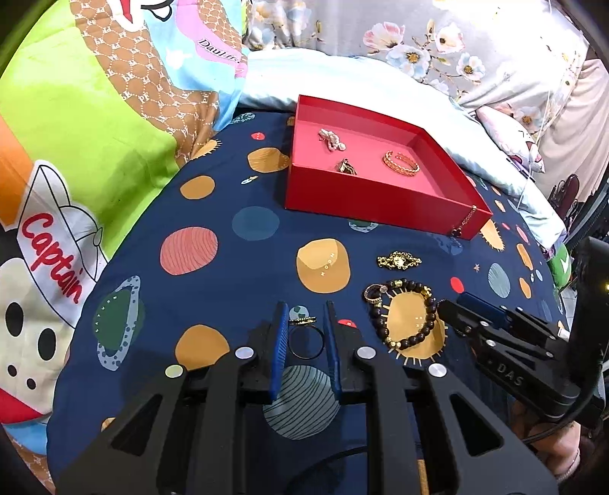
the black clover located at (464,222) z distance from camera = 220 millimeters
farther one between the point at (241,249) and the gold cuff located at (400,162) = the gold cuff located at (400,162)
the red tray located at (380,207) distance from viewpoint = 209 millimeters
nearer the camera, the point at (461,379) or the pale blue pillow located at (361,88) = the point at (461,379)
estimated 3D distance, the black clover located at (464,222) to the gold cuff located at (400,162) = 159 millimeters
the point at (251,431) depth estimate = 100 millimeters
